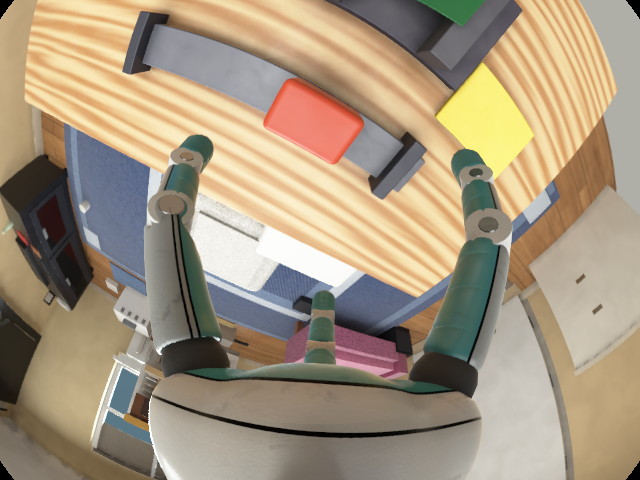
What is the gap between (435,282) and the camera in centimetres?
47.0

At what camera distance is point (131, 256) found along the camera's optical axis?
5.697ft

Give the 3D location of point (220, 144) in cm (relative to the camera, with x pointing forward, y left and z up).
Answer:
(30.0, 14.4, 13.9)

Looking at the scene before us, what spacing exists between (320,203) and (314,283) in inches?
55.30

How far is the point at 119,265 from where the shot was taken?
1869 mm

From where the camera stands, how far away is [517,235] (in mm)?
1294

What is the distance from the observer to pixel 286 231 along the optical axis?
1.317ft

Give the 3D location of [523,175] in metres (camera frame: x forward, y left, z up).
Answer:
(0.283, -0.348, 0.110)

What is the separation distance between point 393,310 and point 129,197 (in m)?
2.33

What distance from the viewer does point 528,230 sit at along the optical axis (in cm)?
127.9

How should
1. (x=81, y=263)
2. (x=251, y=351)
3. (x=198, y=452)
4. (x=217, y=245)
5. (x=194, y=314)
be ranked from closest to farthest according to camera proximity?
(x=198, y=452)
(x=194, y=314)
(x=217, y=245)
(x=81, y=263)
(x=251, y=351)

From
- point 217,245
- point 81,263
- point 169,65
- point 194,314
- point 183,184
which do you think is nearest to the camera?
point 194,314

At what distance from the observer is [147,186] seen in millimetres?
1232

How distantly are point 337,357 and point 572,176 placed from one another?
2284 millimetres

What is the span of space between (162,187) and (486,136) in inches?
14.34

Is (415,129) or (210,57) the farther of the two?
(415,129)

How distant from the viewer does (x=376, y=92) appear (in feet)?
0.80

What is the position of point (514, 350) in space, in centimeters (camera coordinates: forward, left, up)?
(152.8, -187.5, -106.5)

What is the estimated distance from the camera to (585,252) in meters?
0.99

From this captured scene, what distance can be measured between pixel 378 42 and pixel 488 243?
0.27 meters

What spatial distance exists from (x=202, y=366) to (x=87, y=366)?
12.425 ft

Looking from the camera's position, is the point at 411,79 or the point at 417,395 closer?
the point at 417,395

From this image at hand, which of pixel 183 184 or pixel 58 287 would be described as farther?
pixel 58 287
